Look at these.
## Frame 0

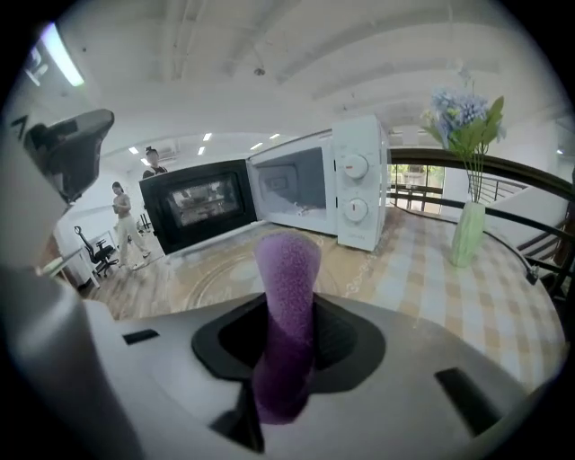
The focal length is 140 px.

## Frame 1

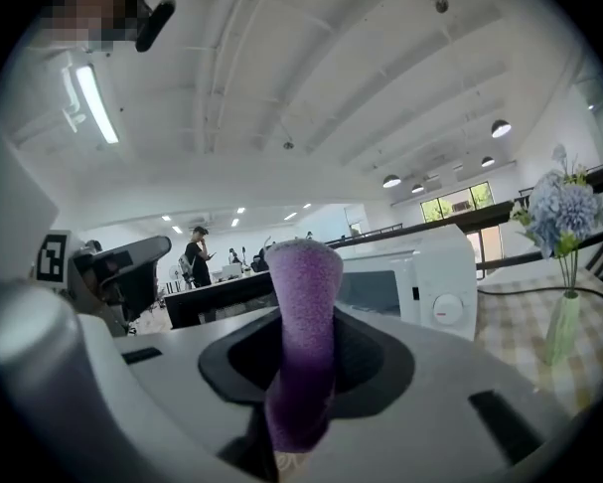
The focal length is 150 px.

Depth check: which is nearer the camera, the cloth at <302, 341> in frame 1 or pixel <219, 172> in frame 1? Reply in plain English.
It looks like the cloth at <302, 341> in frame 1 is nearer.
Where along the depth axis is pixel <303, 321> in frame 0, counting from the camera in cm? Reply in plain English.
Somewhere near 8.3 centimeters.
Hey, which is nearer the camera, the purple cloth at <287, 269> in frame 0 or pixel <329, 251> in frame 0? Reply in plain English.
The purple cloth at <287, 269> in frame 0, I think.
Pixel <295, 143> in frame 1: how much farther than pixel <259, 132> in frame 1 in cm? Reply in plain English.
67.9 centimeters more distance.
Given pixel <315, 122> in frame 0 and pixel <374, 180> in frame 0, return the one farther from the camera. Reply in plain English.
Pixel <315, 122> in frame 0 sits farther back.
